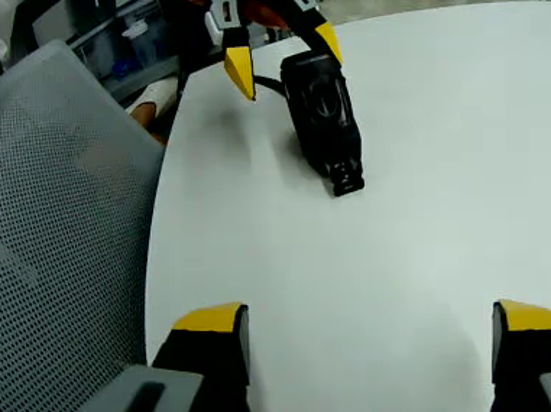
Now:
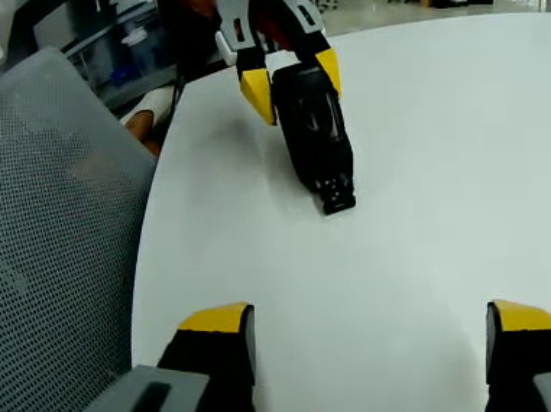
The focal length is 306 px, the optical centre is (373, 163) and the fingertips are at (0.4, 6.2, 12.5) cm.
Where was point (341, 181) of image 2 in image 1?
[350, 165]
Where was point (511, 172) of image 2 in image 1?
[513, 158]
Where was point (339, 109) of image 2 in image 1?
[347, 94]
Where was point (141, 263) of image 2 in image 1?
[151, 252]
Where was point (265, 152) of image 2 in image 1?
[274, 140]
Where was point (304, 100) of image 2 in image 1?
[314, 86]
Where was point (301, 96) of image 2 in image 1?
[311, 82]
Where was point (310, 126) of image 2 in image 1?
[320, 111]
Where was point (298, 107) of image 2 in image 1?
[308, 93]
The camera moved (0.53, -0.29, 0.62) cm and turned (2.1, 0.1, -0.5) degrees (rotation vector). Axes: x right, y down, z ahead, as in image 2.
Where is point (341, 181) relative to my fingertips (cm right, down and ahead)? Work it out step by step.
Match in image 1: (350, 165)
Lens distortion: small
Corrected for the turn = (350, 165) rotated by (-2.1, -0.1, 0.5) degrees = (349, 176)
Shift in x = 349 − 341 = 8 px, too small to triangulate
Depth by eye ≈ 22.2 cm
Right of the camera = (x − centre x) × depth ÷ focal length = (341 − 373) × 22.2 ÷ 306 = -2.3 cm
Down from the camera = (y − centre y) × depth ÷ focal length = (181 − 163) × 22.2 ÷ 306 = 1.3 cm
Offset = (right, down, depth) − fingertips = (-2.3, 1.3, 22.2) − (0.4, 6.2, 12.5) = (-2.7, -4.9, 9.7) cm
Is that point where the fingertips would close? no
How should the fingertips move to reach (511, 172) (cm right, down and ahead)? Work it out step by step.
Match in image 1: (513, 158)
Lens distortion: small
Corrected for the turn = (513, 158) rotated by (-2.1, -0.1, 0.5) degrees = (512, 170)
Shift in y = 170 − 172 = -2 px, too small to triangulate
Depth by eye ≈ 23.3 cm
Right of the camera ≈ 11.2 cm
Down from the camera ≈ 0.8 cm
Offset = (right, down, depth) − fingertips = (11.2, 0.8, 23.3) − (0.4, 6.2, 12.5) = (10.8, -5.4, 10.8) cm
Is that point where the fingertips would close? no
